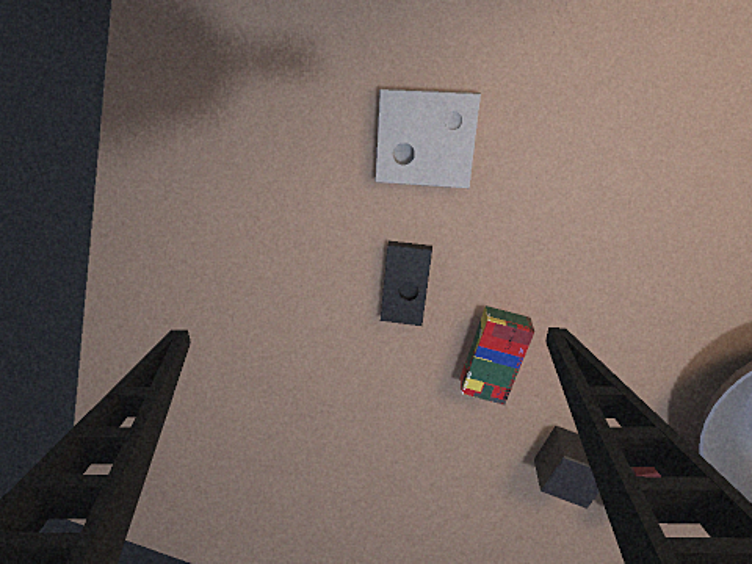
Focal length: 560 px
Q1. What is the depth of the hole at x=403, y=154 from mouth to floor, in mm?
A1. 11

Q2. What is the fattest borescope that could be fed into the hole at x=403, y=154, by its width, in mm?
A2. 18

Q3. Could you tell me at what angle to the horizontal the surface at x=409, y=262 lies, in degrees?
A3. 0

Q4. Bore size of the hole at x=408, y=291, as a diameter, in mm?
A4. 18

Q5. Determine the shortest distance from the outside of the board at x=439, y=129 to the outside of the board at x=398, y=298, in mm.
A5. 54

